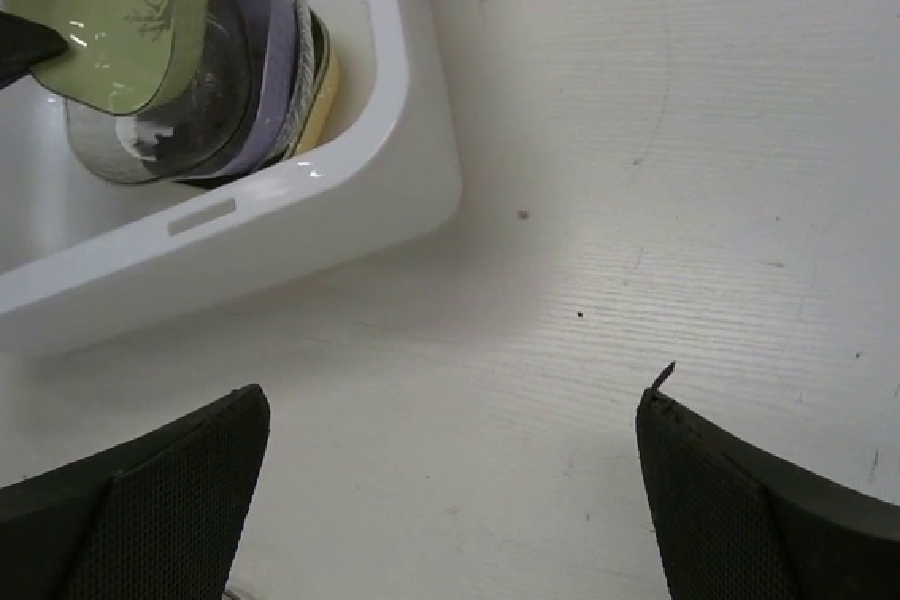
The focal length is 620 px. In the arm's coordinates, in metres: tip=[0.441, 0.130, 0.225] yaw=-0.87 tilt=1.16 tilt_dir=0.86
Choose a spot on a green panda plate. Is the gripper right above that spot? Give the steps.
Green panda plate: at (108, 15)
Where the gripper would land: (595, 449)
Error right in the image ≈ -0.253 m
Error up in the image ≈ 0.246 m
Image right, in the arm's axes = (cos(yaw), sin(yaw)) = (cos(-0.87), sin(-0.87)) = (0.645, -0.764)
Image up, in the arm's axes = (-sin(yaw), cos(yaw)) = (0.764, 0.645)
Move = error right × image right + error up × image up = -0.253 × (0.645, -0.764) + 0.246 × (0.764, 0.645) = (0.025, 0.352) m
New position = tip + move = (0.441, 0.130) + (0.025, 0.352) = (0.466, 0.482) m
Distance to move = √(0.025² + 0.352²) = 0.353 m
Lined up (within 0.02 m)? 0.353 ≥ 0.02, so no
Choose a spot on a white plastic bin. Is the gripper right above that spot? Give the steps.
White plastic bin: at (207, 245)
Where the gripper would land: (595, 449)
Error right in the image ≈ -0.147 m
Error up in the image ≈ 0.083 m
Image right, in the arm's axes = (cos(yaw), sin(yaw)) = (cos(-0.87), sin(-0.87)) = (0.645, -0.764)
Image up, in the arm's axes = (-sin(yaw), cos(yaw)) = (0.764, 0.645)
Move = error right × image right + error up × image up = -0.147 × (0.645, -0.764) + 0.083 × (0.764, 0.645) = (-0.031, 0.166) m
New position = tip + move = (0.441, 0.130) + (-0.031, 0.166) = (0.410, 0.296) m
Distance to move = √((-0.031)² + 0.166²) = 0.169 m
Lined up (within 0.02 m)? 0.169 ≥ 0.02, so no
